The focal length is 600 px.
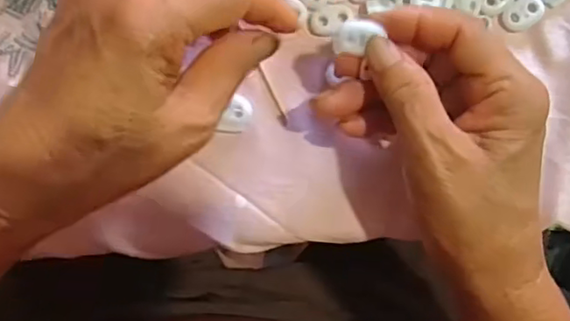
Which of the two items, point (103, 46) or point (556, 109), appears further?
point (556, 109)

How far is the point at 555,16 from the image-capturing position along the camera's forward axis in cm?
29.9

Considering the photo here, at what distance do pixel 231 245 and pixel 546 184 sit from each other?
0.544 feet

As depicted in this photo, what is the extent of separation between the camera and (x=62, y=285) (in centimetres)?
42.7

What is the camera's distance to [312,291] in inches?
17.04

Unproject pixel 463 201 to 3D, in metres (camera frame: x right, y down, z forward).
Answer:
(0.072, 0.017, 0.236)

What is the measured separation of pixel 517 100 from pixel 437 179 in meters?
0.048

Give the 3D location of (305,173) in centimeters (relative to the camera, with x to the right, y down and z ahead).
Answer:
(1.1, 0.6, 31.7)

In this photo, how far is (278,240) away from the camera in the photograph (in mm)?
322

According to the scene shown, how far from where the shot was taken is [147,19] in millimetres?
225

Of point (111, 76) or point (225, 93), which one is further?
point (225, 93)

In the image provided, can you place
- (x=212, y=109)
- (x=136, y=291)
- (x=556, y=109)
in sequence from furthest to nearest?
1. (x=136, y=291)
2. (x=556, y=109)
3. (x=212, y=109)

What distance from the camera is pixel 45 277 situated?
16.60 inches

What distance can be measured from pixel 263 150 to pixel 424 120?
0.104 m

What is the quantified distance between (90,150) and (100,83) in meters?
0.024

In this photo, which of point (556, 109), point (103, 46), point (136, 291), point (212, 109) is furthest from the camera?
point (136, 291)

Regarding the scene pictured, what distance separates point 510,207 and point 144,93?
14.8 cm

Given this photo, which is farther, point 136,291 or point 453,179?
point 136,291

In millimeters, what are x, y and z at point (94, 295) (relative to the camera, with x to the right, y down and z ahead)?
(-120, 86, 432)

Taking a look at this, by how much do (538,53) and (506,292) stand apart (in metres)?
0.130

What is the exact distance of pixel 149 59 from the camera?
229 mm

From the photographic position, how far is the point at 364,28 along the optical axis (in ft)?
0.856

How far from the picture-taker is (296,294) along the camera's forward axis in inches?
16.98
